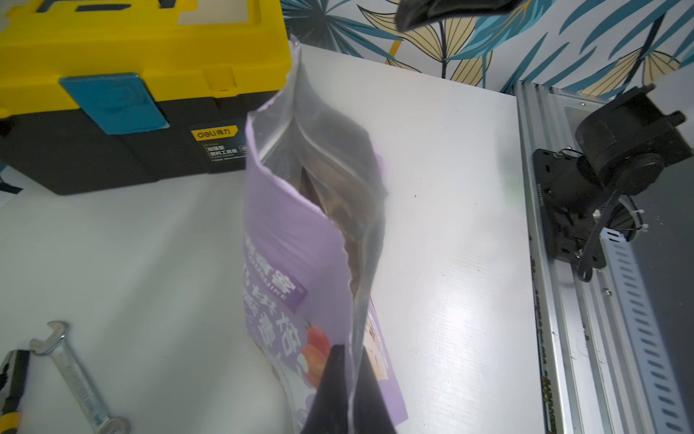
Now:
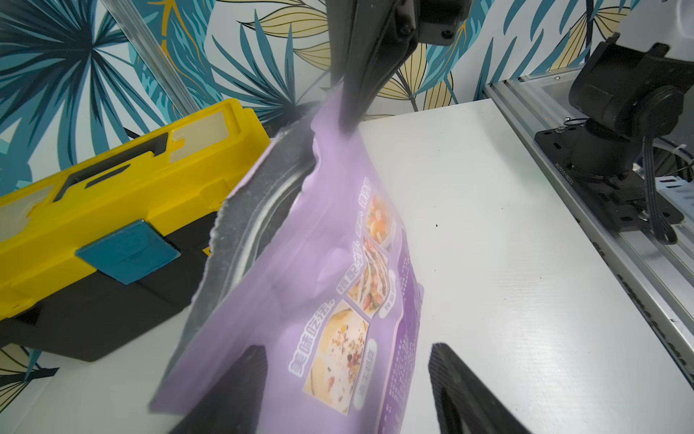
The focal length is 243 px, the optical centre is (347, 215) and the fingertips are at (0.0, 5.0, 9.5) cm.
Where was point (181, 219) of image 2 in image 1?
[178, 91]
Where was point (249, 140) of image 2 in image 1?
[269, 35]
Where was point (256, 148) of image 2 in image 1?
[274, 47]
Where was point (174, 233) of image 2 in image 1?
[167, 102]
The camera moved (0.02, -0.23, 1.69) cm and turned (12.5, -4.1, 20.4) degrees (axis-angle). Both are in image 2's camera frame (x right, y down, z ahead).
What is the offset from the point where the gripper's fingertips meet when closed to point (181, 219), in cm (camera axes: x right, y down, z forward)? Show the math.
In image 1: (178, 91)
Lens distortion: small
Corrected for the turn = (178, 91) rotated by (-12.5, 4.1, -20.4) degrees = (191, 210)
Parallax in x = 191 - 181 = 10 px
Pixels from centre = 191 - 347 = -156 px
Depth = (focal length * move right - pixels from centre * move ahead) / parallax = (243 * 0.02 - (-156) * 1.69) / 10 = (4.86 - (-263.64)) / 10 = 268.5 / 10 = 26.9 cm
Right of the camera = (x - centre x) * depth / focal length = (181 - 347) * 26.9 / 243 = -18.4 cm
Down from the camera = (y - centre y) * depth / focal length = (219 - 215) * 26.9 / 243 = 0.4 cm
From the fingertips = (right, down, depth) - fingertips = (-18.4, 0.4, 26.9) - (0.0, 5.0, 9.5) = (-18.4, -4.6, 17.4) cm
Between the fingers? no
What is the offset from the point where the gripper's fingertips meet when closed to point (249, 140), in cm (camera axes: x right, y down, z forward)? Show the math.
In image 1: (269, 35)
Lens distortion: small
Corrected for the turn = (269, 35) rotated by (-12.5, 4.1, -20.4) degrees = (253, 138)
Parallax in x = 253 - 249 = 4 px, too small to triangulate
Depth: about 26.2 cm
Right of the camera: about -10.5 cm
Down from the camera: about -7.6 cm
From the fingertips = (right, down, depth) - fingertips = (-10.5, -7.6, 26.2) - (0.0, 5.0, 9.5) = (-10.5, -12.6, 16.7) cm
Between the fingers? no
